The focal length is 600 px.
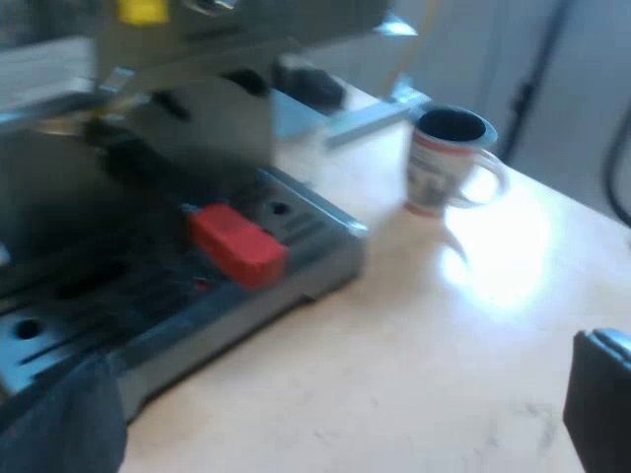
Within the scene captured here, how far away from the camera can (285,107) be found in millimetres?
605

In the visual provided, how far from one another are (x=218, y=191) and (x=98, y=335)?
182mm

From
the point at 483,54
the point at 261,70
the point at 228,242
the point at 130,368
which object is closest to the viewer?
the point at 228,242

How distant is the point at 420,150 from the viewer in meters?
0.58

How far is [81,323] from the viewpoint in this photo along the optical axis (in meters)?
0.40

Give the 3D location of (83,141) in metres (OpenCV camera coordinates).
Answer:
(-0.130, -0.060, 0.327)

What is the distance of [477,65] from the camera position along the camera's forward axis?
1.17m

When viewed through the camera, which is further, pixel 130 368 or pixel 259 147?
pixel 259 147

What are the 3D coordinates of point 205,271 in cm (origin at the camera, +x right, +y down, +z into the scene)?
(-8.8, 1.5, 44.6)

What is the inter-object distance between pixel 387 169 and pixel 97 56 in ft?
1.51

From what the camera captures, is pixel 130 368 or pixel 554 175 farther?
pixel 554 175

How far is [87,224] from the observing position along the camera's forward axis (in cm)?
45.5

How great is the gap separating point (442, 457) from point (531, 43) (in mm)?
907

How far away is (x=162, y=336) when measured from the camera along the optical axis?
1.302 feet

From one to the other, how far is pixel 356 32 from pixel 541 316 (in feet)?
0.98

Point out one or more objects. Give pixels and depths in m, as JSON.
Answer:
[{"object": "single espresso machine", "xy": [212, 133], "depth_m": 0.505}]

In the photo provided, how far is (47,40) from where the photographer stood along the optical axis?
25.2cm

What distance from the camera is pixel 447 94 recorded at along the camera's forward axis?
1227 mm
